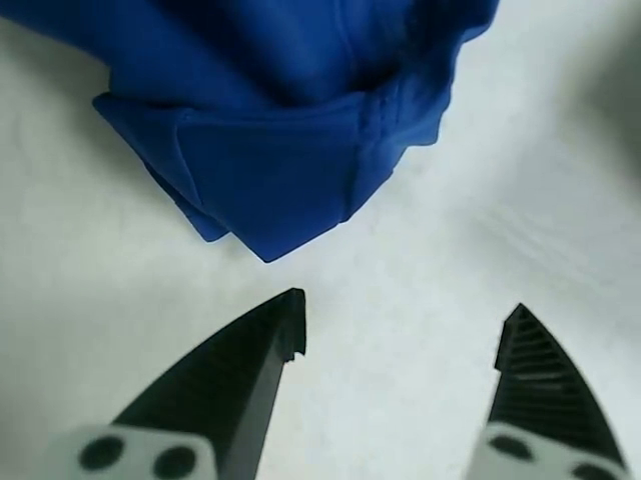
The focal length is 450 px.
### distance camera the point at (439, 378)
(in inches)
7.1 inches

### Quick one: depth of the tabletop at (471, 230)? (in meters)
0.173 meters

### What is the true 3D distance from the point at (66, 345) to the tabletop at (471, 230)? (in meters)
0.156 meters

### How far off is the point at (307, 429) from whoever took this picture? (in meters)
0.179 meters

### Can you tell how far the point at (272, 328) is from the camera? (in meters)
0.113 meters

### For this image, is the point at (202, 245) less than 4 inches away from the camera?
no

